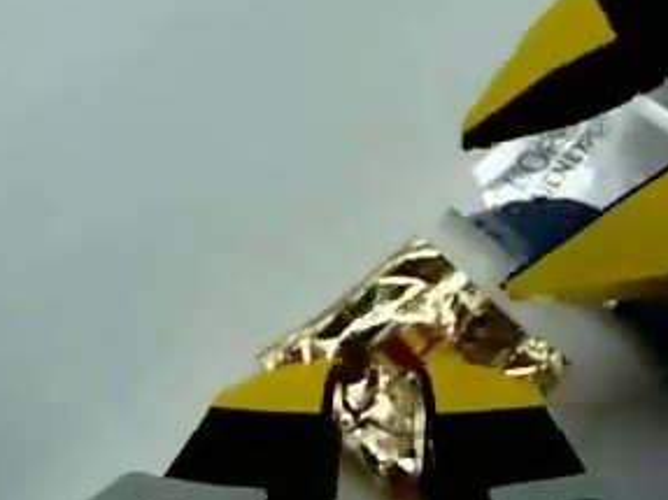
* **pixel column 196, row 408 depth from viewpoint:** 13.0 centimetres.
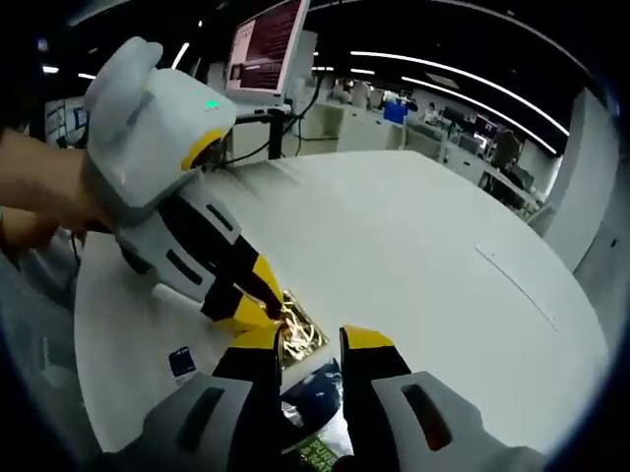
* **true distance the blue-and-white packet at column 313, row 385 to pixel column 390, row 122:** 256.1 centimetres.
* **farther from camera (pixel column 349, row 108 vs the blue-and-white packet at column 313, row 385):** Pixel column 349, row 108.
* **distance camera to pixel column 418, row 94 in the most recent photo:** 393.6 centimetres.
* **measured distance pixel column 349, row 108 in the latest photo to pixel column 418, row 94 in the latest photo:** 334.5 centimetres.
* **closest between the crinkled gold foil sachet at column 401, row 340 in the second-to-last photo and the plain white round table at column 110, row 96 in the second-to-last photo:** The crinkled gold foil sachet.
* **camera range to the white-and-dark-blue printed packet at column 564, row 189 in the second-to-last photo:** 16.4 centimetres.
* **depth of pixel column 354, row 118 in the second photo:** 237.3 centimetres.
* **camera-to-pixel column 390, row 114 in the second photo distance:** 211.0 centimetres.
